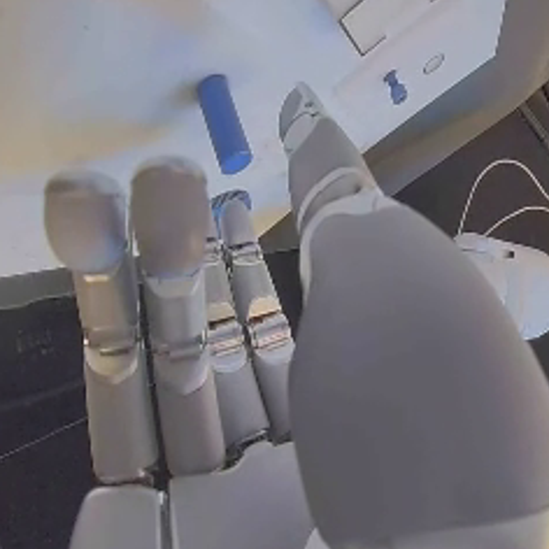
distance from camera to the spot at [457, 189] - 0.636 m.
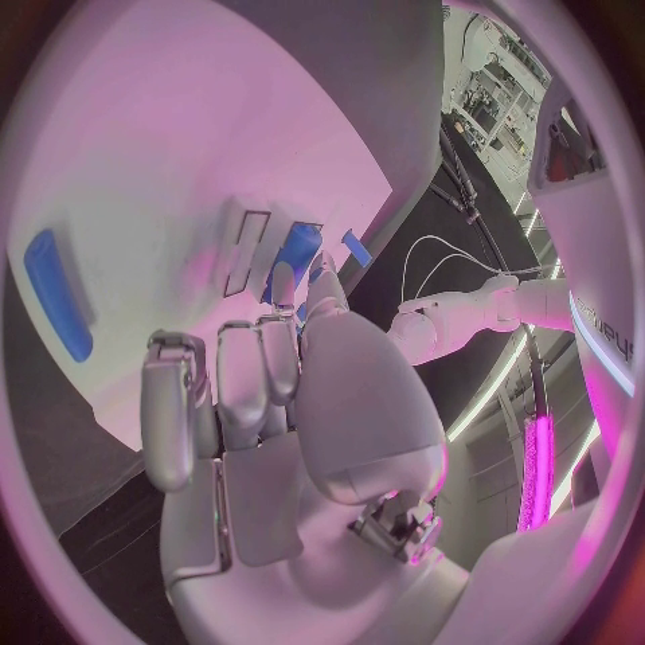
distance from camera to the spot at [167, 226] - 0.062 m.
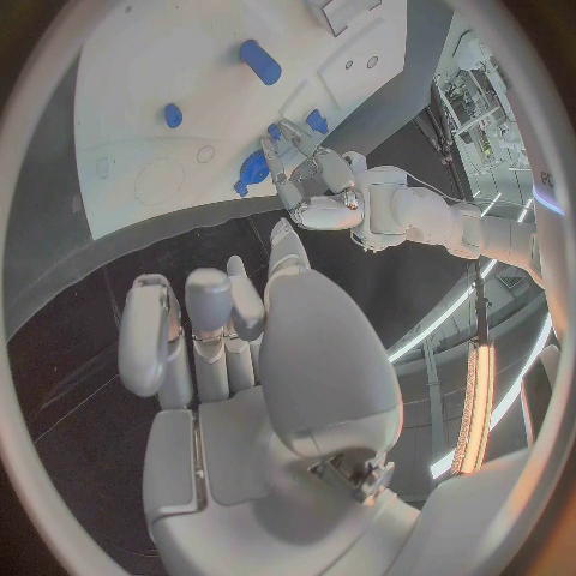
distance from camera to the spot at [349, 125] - 0.282 m.
